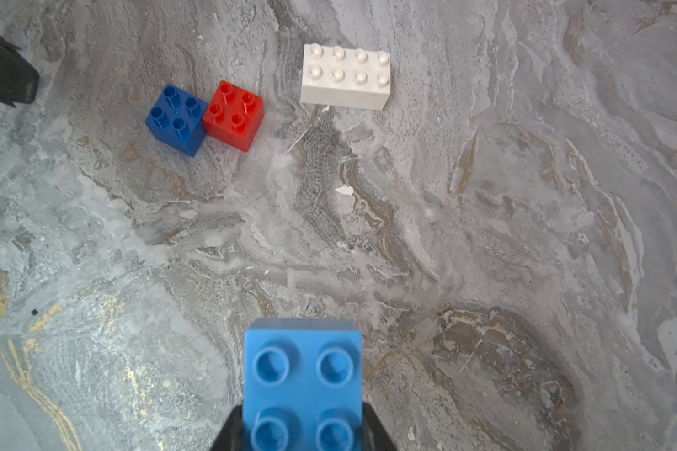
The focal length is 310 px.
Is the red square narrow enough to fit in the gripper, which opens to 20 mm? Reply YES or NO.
NO
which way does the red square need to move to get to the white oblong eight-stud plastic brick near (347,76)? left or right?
right
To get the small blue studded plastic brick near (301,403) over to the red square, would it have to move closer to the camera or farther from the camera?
farther
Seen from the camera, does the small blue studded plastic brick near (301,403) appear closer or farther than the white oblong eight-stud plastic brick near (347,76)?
closer
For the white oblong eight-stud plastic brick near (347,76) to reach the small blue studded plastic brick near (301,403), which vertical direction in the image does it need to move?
down
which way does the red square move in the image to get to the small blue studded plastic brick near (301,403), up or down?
down
